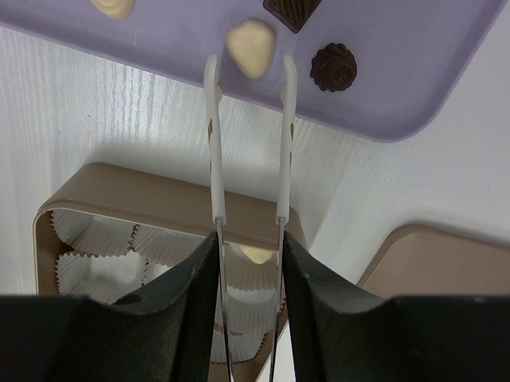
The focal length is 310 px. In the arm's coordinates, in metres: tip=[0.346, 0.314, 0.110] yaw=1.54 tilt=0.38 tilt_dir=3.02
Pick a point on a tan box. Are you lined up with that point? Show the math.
Tan box: at (101, 190)
Spot straight below the gripper: (245, 158)
Gap right in the image ≈ -0.095 m
Gap up in the image ≈ -0.007 m
Image right, in the arm's axes = (cos(yaw), sin(yaw)) = (cos(1.54), sin(1.54)) = (0.031, 1.000)
Image up, in the arm's axes = (-sin(yaw), cos(yaw)) = (-1.000, 0.031)
Move = gap right * image right + gap up * image up = -0.095 * (0.031, 1.000) + (-0.007) * (-1.000, 0.031) = (0.004, -0.095) m
Target = tip + move = (0.346, 0.314) + (0.004, -0.095) = (0.350, 0.219) m
Length of the move = sqrt(0.004^2 + (-0.095)^2) = 0.095 m
Lined up (within 0.02 m)? 0.095 >= 0.02, so no
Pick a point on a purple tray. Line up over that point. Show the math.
Purple tray: at (413, 47)
Spot straight below the gripper: (245, 158)
Gap right in the image ≈ 0.109 m
Gap up in the image ≈ 0.077 m
Image right, in the arm's axes = (cos(yaw), sin(yaw)) = (cos(1.54), sin(1.54)) = (0.031, 1.000)
Image up, in the arm's axes = (-sin(yaw), cos(yaw)) = (-1.000, 0.031)
Move = gap right * image right + gap up * image up = 0.109 * (0.031, 1.000) + 0.077 * (-1.000, 0.031) = (-0.074, 0.111) m
Target = tip + move = (0.346, 0.314) + (-0.074, 0.111) = (0.272, 0.425) m
Length of the move = sqrt((-0.074)^2 + 0.111^2) = 0.133 m
Lined up before the move (within 0.02 m)? 0.133 >= 0.02, so no
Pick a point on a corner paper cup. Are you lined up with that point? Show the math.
Corner paper cup: at (103, 278)
Spot straight below the gripper: (245, 158)
Gap right in the image ≈ -0.131 m
Gap up in the image ≈ -0.114 m
Image right, in the arm's axes = (cos(yaw), sin(yaw)) = (cos(1.54), sin(1.54)) = (0.031, 1.000)
Image up, in the arm's axes = (-sin(yaw), cos(yaw)) = (-1.000, 0.031)
Move = gap right * image right + gap up * image up = -0.131 * (0.031, 1.000) + (-0.114) * (-1.000, 0.031) = (0.110, -0.135) m
Target = tip + move = (0.346, 0.314) + (0.110, -0.135) = (0.456, 0.179) m
Length of the move = sqrt(0.110^2 + (-0.135)^2) = 0.174 m
Lined up (within 0.02 m)? 0.174 >= 0.02, so no
